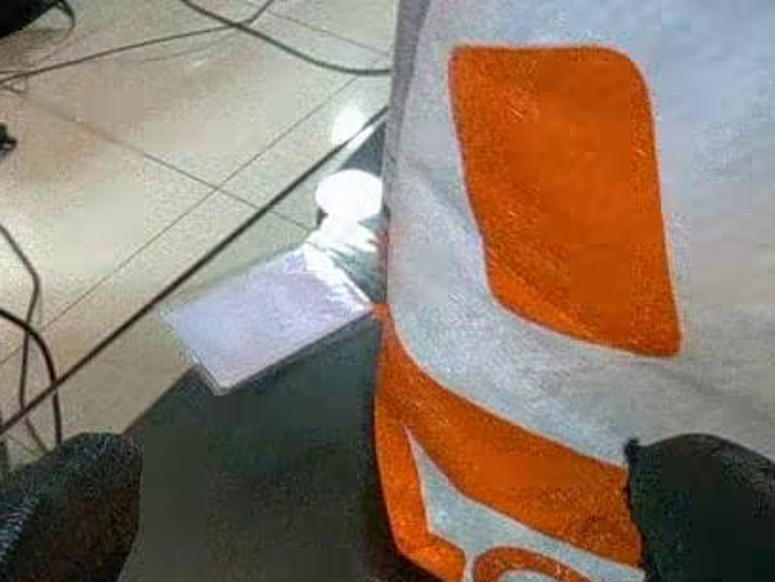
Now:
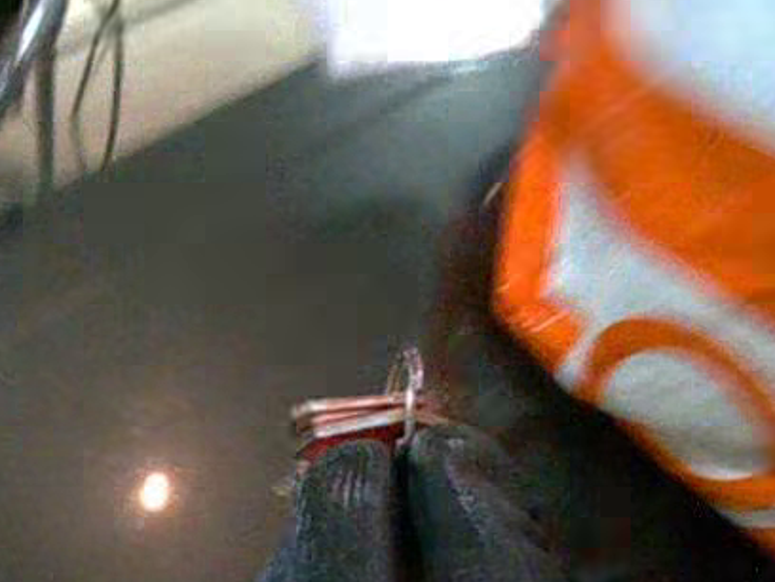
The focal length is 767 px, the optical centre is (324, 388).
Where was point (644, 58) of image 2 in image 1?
[427, 372]
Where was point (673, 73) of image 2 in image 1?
[447, 383]
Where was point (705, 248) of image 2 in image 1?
[516, 496]
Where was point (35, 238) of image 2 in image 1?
hidden
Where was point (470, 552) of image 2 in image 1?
on the gripper
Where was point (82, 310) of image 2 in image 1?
out of view
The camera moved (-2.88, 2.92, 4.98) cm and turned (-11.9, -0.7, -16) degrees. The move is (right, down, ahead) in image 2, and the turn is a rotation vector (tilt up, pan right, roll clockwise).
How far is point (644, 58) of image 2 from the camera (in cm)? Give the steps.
Match in image 1: (427, 372)
Lens distortion: small
Without the rotation = (427, 372) rotated by (11.9, 0.7, 16) degrees = (462, 243)
Shift in y = 243 - 58 = 185 px
Pixels from centre = 243 - 388 = -145 px
Depth = (focal length * move down - pixels from centre * move ahead) / shift = (767 * 2.92 - (-145) * 4.98) / 185 = (2239.64 - (-722.1)) / 185 = 2961.74 / 185 = 16.0 cm
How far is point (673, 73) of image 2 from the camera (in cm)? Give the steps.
Match in image 1: (447, 383)
Lens distortion: small
Without the rotation = (447, 383) rotated by (11.9, 0.7, 16) degrees = (478, 260)
Shift in x = 478 - 673 = -195 px
Pixels from centre = 478 - 324 = 154 px
Depth = (focal length * move right - pixels from centre * move ahead) / shift = (767 * (-2.88) - 154 * 4.98) / (-195) = (-2208.96 - 766.92) / (-195) = -2975.88 / (-195) = 15.3 cm
